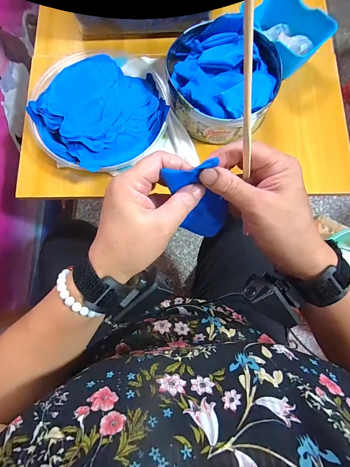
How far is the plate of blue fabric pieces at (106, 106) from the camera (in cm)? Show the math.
Edges: (26, 110), (168, 110)
Real size ≈ 24.9 cm
Size in the image = 168 - 26 = 142 px
Focal length ≈ 260 px
Distance from the camera = focal length * real size / size in the image = 260 * 24.9 / 142 = 45.6 cm
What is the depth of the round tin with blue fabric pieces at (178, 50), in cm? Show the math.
Edges: (215, 20), (215, 144)
Real size ≈ 20.9 cm
Size in the image = 144 - 20 = 124 px
Distance from the camera = focal length * real size / size in the image = 260 * 20.9 / 124 = 43.8 cm
